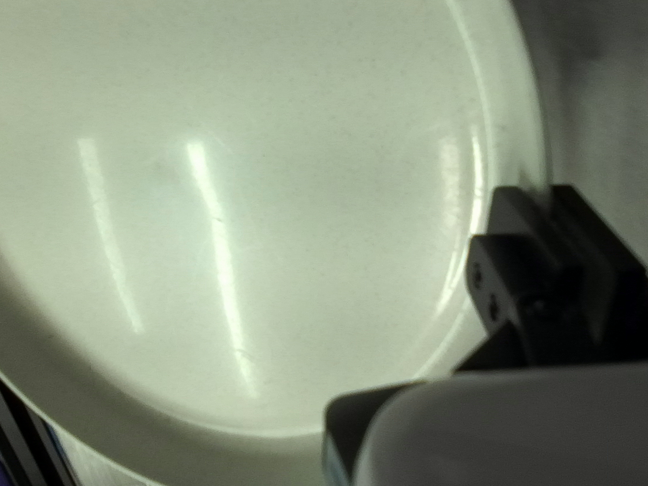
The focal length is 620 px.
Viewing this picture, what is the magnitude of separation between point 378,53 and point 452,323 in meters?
0.083

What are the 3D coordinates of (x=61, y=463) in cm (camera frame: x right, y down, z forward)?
(-18.7, 15.7, 43.4)

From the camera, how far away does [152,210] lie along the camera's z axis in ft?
0.704

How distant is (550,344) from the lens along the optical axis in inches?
4.39

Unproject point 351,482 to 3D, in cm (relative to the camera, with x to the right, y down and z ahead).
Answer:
(0.4, 3.5, 9.3)

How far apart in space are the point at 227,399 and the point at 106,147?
10.4cm

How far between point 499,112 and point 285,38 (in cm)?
6.3

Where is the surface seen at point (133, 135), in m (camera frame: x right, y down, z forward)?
(-0.065, -0.036, 0.206)

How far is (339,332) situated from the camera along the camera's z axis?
208 mm

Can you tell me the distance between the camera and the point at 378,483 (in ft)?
0.247

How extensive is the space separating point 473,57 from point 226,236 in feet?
0.319

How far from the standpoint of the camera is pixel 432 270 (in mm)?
189

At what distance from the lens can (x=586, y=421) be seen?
0.261ft

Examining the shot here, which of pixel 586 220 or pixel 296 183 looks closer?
pixel 586 220

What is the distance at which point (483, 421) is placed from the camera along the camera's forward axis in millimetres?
80

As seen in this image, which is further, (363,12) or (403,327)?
(403,327)

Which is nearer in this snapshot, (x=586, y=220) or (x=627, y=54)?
(x=586, y=220)

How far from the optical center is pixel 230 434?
238 millimetres

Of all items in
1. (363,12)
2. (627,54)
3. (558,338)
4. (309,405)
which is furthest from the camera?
(627,54)

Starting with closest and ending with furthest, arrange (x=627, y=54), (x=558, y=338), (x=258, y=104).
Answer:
(x=558, y=338) < (x=258, y=104) < (x=627, y=54)

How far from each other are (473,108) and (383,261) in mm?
54

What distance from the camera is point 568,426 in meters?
0.079
